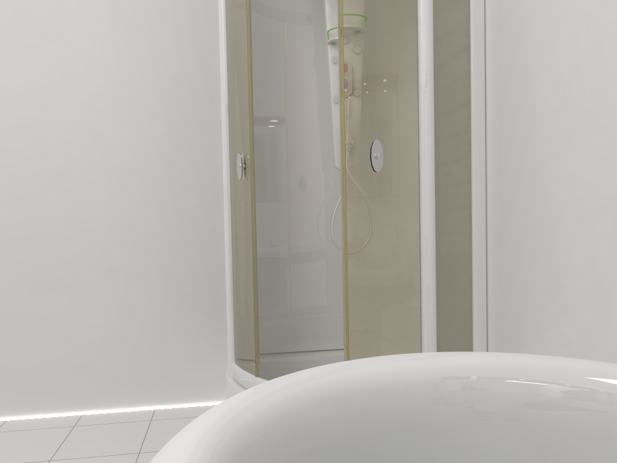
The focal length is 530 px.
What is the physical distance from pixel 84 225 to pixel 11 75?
0.75 metres

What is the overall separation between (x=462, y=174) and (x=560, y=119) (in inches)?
17.1

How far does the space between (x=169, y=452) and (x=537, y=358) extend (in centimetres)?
71

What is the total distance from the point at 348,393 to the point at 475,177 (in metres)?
1.13

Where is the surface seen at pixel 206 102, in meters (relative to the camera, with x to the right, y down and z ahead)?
(-0.49, -0.62, 2.57)

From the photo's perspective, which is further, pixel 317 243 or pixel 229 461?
pixel 317 243

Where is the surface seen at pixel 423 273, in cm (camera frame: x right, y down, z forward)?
(39, 14, 180)

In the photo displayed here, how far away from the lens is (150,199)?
2.55m

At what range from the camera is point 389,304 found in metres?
1.81

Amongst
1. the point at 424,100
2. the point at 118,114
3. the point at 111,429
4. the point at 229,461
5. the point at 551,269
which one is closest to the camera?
the point at 229,461

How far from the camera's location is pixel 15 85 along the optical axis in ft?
8.00

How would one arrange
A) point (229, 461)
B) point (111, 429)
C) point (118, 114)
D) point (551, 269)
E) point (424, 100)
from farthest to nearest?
point (118, 114) → point (111, 429) → point (424, 100) → point (551, 269) → point (229, 461)

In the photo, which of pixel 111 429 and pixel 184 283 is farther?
pixel 184 283

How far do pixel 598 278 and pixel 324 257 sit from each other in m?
1.49

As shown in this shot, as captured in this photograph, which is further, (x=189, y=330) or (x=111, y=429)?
(x=189, y=330)

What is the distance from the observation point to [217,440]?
27.6 inches

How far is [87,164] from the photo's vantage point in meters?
2.50

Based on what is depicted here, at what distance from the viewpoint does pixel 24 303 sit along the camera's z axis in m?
2.48

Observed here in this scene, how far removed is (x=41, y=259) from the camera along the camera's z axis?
2484 millimetres

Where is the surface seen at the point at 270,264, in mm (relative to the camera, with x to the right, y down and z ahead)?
(-188, 161, 2621)

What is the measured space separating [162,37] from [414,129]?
4.60 feet

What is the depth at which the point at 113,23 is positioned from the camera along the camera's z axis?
2.49 meters

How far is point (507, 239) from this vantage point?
1.74m
